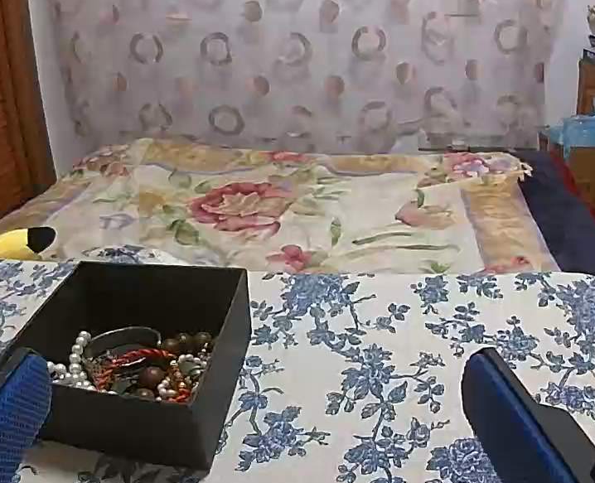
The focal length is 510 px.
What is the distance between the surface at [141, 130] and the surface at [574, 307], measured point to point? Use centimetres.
219 cm
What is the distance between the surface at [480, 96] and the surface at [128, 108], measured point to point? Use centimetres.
157 cm
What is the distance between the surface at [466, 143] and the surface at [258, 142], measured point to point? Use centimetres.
92 cm
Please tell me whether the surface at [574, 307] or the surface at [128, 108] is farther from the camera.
the surface at [128, 108]
